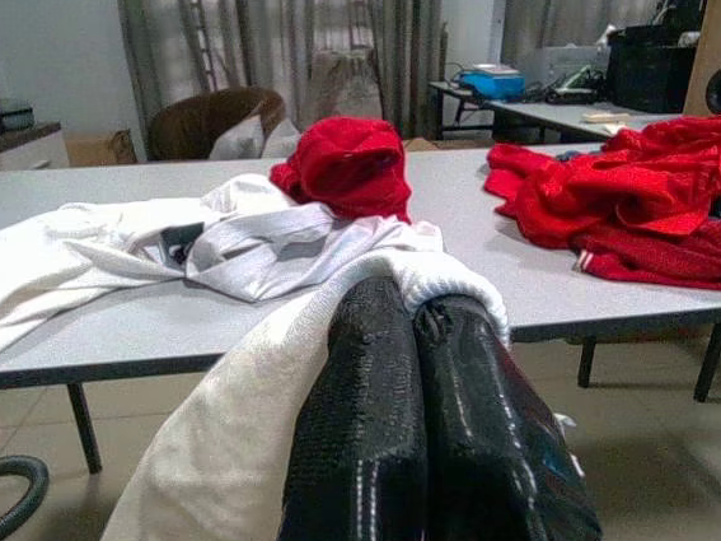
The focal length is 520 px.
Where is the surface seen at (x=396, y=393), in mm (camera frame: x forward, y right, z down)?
(63, 4, 15)

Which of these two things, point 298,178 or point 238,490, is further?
point 298,178

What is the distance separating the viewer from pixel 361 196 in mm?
523

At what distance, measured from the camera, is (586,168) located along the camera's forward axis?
1.886 feet

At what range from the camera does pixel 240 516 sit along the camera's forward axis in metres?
0.111

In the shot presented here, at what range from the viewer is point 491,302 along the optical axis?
0.296 feet

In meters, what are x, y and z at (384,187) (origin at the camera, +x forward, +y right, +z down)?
(0.527, 0.025, -0.083)

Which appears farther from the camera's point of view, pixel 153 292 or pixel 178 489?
pixel 153 292

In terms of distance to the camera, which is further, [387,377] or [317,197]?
[317,197]

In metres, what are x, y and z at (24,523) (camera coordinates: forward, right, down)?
(1.130, -0.718, 0.541)

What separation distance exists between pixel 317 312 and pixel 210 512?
5.1cm

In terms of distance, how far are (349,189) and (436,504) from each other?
472 mm

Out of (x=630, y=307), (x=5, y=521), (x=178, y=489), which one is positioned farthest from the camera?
(x=5, y=521)

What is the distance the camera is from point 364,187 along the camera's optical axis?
1.714ft

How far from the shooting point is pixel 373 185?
1.713 ft

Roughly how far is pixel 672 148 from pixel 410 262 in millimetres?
632

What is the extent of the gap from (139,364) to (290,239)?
0.173 m

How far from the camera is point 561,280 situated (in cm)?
50.0

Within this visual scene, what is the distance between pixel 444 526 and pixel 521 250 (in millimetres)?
545

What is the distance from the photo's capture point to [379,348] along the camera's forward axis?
70 millimetres

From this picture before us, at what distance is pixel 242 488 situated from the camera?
0.113 meters

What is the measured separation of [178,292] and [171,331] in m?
0.069

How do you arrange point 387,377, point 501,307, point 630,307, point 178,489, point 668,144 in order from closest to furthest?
point 387,377 < point 501,307 < point 178,489 < point 630,307 < point 668,144
